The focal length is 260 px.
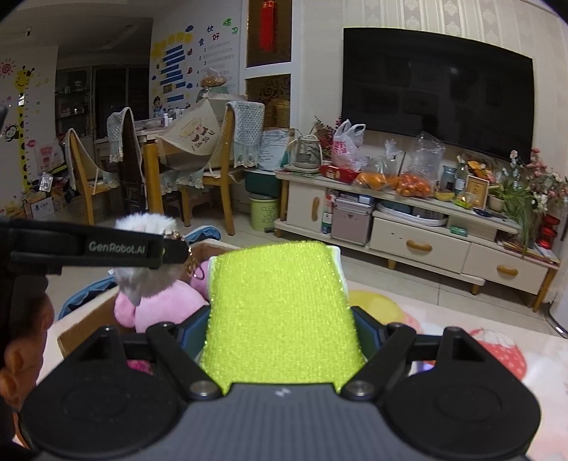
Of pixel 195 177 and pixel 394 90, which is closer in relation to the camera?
pixel 394 90

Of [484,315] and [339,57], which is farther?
[339,57]

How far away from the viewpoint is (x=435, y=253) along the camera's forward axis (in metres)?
1.111

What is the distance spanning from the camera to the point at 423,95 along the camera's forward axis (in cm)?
106.2

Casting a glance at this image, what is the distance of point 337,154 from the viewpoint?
48.86 inches

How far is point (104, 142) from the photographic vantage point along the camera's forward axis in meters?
1.478

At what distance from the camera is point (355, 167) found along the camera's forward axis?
4.032 feet

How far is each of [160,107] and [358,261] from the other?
229.5 centimetres

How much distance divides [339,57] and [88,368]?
1671 mm

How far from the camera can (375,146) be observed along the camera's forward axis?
1.301 meters

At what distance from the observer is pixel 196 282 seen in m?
0.352

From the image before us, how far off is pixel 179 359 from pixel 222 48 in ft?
7.237

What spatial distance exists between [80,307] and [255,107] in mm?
1434

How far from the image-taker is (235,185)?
179.0cm

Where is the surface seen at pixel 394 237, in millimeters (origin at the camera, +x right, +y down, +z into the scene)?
(526, -49, 1188)

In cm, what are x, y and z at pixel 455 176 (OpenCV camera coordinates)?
(88.1, -36.8, 111.7)

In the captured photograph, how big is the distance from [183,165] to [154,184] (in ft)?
0.773

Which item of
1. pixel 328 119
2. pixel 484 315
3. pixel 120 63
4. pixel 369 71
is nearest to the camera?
pixel 484 315

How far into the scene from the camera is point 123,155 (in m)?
1.335

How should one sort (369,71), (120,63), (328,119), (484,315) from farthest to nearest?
(120,63) > (328,119) > (369,71) > (484,315)

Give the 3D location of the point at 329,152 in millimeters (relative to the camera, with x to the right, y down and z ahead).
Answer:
(242, -514, 1346)

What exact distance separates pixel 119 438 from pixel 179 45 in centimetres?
270.4

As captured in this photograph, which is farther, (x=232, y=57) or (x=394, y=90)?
(x=232, y=57)
